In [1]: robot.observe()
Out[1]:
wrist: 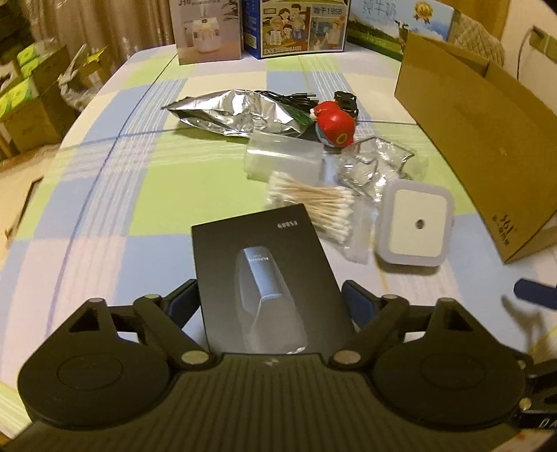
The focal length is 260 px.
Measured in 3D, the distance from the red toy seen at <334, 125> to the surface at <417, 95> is 185 mm.
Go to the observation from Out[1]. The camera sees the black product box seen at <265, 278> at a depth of 133 mm.
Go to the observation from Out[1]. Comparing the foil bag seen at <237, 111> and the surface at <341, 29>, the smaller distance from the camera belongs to the foil bag seen at <237, 111>.
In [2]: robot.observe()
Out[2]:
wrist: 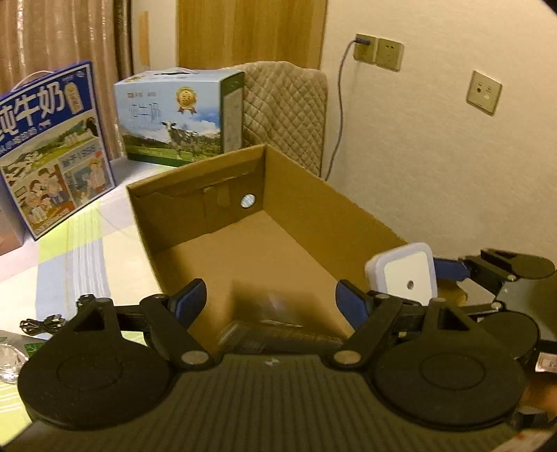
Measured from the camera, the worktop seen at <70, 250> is 347 mm away.
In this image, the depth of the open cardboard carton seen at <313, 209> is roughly 340 mm.
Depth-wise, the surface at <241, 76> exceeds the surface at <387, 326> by 409 mm.
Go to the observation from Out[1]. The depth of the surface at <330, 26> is 443 mm.
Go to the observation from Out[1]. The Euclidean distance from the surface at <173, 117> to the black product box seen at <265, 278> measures 298 mm.
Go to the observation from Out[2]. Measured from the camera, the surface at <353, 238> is 296 mm away.
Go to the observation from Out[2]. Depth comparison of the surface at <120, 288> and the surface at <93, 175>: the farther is the surface at <93, 175>.
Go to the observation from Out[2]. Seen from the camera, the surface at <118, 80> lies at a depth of 1025 mm.
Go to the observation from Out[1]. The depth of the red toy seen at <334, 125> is 257 mm.
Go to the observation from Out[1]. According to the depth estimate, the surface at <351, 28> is 538 mm from the camera.
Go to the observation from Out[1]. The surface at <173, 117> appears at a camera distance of 330 mm.
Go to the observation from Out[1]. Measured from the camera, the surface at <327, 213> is 210 mm away.
